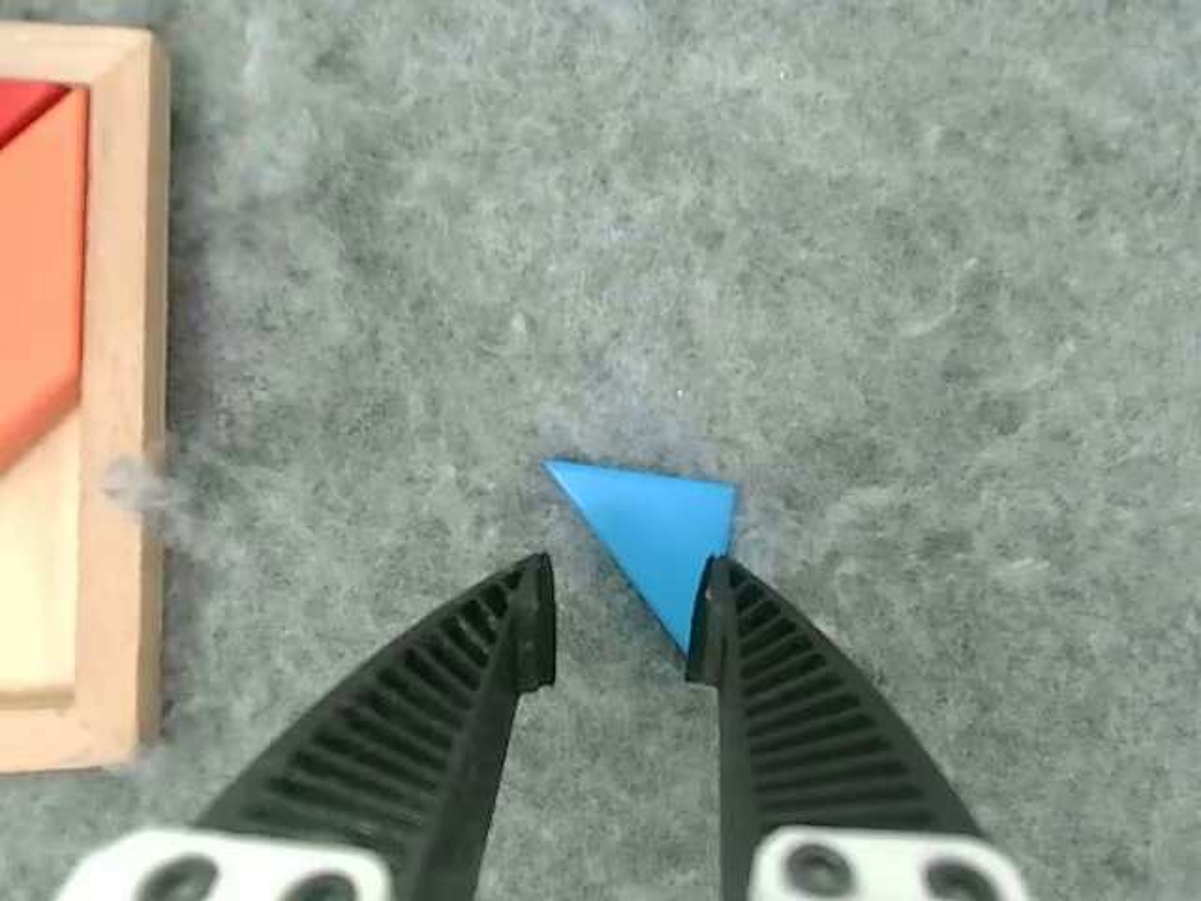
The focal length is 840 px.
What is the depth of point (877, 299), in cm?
16.7
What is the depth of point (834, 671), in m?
0.106
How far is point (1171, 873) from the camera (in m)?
0.167
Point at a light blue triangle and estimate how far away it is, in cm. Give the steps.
Pixel: (650, 522)
Edges: (616, 558), (717, 483)
Span in the image = sqrt((717 - 616)**2 + (558 - 483)**2) = 126 px
Real span ~ 2.2 cm
Depth = focal length * real span / span in the image = 840 * 2.2 / 126 = 14.7 cm
